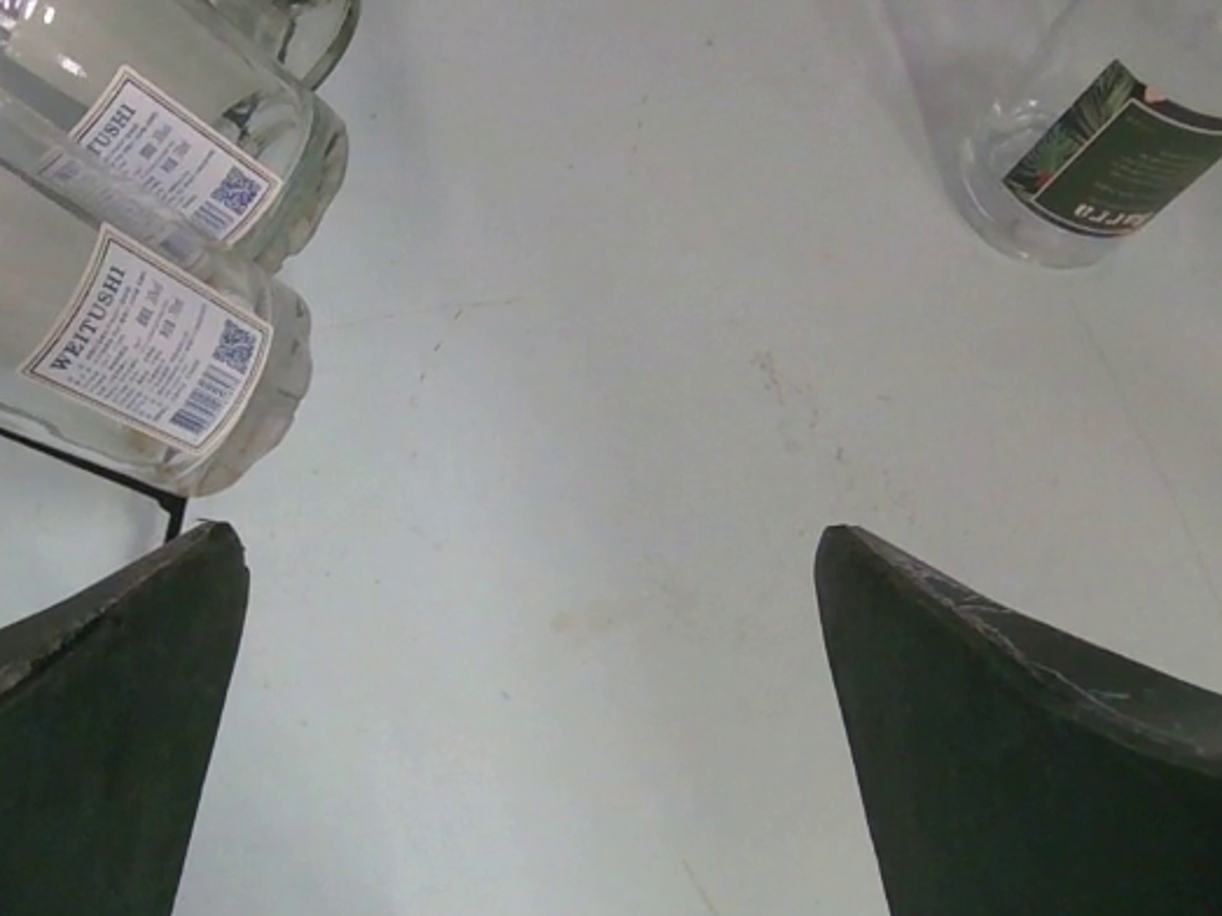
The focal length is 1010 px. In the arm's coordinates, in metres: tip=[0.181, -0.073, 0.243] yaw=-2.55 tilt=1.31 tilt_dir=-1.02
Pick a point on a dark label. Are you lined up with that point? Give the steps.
Dark label: pixel (1125, 153)
Spot straight below the gripper: (441, 749)
Offset right in the image ~ 0.275 m
Offset up in the image ~ 0.233 m
Image right, in the arm's axes = (cos(yaw), sin(yaw)) = (cos(-2.55), sin(-2.55)) = (-0.830, -0.558)
Image up, in the arm's axes = (-sin(yaw), cos(yaw)) = (0.558, -0.830)
Move = offset right * image right + offset up * image up = 0.275 * (-0.830, -0.558) + 0.233 * (0.558, -0.830) = (-0.098, -0.347) m
New position = tip + move = (0.181, -0.073) + (-0.098, -0.347) = (0.083, -0.420) m
Distance to move = sqrt((-0.098)**2 + (-0.347)**2) = 0.361 m
Lined up (within 0.02 m)? 0.361 >= 0.02, so no
